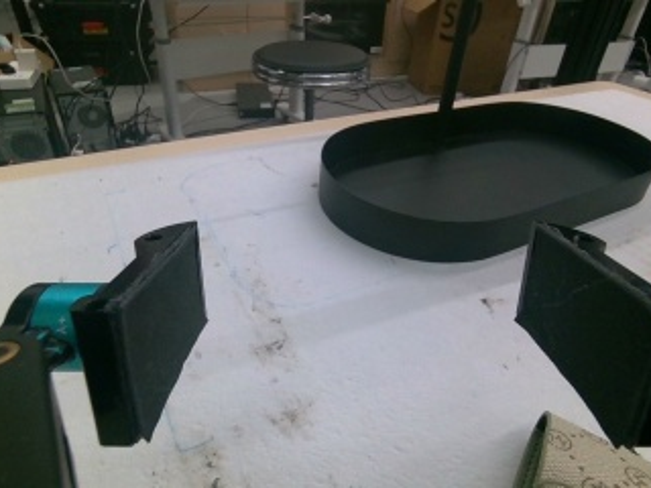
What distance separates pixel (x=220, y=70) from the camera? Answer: 1801mm.
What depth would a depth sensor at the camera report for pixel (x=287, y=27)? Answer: 1936mm.
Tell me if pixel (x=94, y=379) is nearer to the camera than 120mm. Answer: Yes.
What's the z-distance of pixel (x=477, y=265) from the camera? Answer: 272mm.
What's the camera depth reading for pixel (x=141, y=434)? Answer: 76mm.
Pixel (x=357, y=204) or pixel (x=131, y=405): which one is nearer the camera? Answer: Pixel (x=131, y=405).
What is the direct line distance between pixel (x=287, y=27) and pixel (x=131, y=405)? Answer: 2109mm.
